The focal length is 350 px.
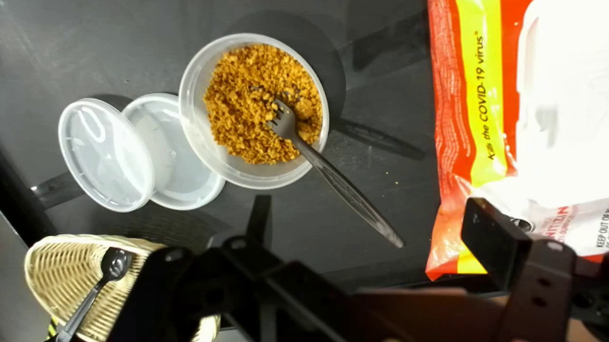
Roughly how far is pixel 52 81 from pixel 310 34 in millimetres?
268

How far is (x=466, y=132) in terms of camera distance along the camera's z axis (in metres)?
0.225

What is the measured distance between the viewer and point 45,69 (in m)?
0.345

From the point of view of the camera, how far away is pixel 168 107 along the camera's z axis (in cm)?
32.0

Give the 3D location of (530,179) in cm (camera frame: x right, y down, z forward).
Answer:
(13.0, 0.5, 20.1)

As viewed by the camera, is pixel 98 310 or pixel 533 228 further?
pixel 98 310

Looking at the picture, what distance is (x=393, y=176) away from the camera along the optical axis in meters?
0.296

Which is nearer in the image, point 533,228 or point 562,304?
point 562,304

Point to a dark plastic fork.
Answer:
[342,183]

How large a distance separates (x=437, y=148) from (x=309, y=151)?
9.6 cm

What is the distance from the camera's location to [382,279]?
340mm

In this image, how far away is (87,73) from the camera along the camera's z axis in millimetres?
333

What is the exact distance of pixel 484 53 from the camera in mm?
189

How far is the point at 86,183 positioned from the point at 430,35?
0.369m

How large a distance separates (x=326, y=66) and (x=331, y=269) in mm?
197

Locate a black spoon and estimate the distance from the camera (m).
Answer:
[116, 264], 0.407 m

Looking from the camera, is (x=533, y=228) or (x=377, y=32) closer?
(x=533, y=228)

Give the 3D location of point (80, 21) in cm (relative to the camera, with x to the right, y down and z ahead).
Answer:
(-19.9, -13.3, 31.3)

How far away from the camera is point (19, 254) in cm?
48.1

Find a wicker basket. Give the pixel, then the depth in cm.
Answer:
(60,266), 41.3 cm
